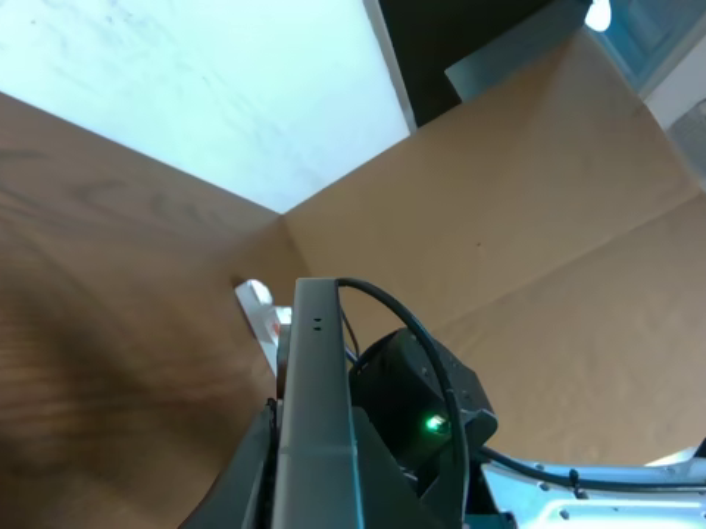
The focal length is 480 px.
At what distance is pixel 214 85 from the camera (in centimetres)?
59.3

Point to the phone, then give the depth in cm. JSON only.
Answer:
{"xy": [315, 397], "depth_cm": 8.4}

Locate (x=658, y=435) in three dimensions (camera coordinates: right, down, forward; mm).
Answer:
(575, 324, 929)

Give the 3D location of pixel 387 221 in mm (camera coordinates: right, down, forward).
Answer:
(75, -97, 1081)

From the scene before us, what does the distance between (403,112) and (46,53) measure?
0.664 m

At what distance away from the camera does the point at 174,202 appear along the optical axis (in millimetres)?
664

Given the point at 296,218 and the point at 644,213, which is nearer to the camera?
the point at 644,213

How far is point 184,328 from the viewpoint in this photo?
531 millimetres

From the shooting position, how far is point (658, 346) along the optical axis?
94.8 centimetres

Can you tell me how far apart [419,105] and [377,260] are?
365 mm

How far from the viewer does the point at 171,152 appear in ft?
2.230

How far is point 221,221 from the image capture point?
0.791 m

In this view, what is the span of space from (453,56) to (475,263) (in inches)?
21.92

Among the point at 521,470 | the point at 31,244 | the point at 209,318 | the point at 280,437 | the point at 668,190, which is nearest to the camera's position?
the point at 280,437

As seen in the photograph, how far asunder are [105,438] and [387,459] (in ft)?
1.180

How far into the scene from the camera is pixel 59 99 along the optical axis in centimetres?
48.5

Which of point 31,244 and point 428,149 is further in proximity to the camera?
point 428,149

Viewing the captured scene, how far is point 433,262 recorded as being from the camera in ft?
3.456
